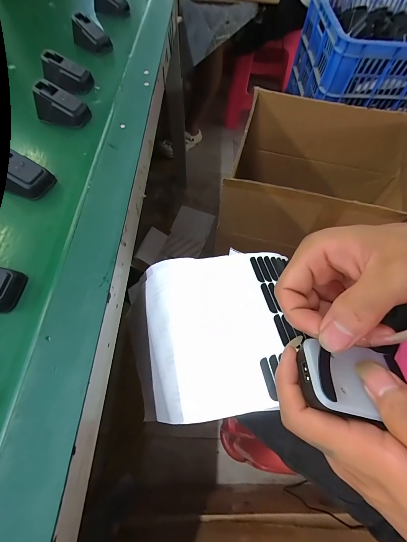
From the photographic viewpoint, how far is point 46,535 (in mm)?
165

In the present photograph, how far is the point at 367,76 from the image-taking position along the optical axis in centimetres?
62.3

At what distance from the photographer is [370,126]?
27.08 inches

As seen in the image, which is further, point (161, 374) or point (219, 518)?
point (219, 518)

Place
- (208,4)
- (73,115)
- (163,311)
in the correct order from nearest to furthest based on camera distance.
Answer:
1. (163,311)
2. (73,115)
3. (208,4)

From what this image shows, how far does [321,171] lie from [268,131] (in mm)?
223

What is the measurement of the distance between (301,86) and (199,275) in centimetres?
89.0

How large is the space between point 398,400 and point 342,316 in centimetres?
4.9

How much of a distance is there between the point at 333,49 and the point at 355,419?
0.818m

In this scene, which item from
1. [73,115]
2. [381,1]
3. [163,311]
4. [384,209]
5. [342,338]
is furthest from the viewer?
[381,1]

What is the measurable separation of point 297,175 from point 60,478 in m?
0.941

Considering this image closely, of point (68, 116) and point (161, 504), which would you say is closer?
point (68, 116)

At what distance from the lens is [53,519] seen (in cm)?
16.9

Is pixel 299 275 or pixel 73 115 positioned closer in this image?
pixel 299 275

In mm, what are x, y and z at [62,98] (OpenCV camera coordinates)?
(-197, -242, 354)

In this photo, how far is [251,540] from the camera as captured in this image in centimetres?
48.5

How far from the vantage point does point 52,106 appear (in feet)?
1.152

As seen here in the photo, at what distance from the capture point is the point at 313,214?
566 mm

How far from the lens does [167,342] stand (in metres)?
0.283

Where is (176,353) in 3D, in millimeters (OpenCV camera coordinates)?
(-29, 89, 271)

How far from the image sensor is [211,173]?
1.288 meters

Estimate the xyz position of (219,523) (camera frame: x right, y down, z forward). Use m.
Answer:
(0.032, 0.526, 0.528)

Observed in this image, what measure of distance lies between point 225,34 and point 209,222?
664 millimetres
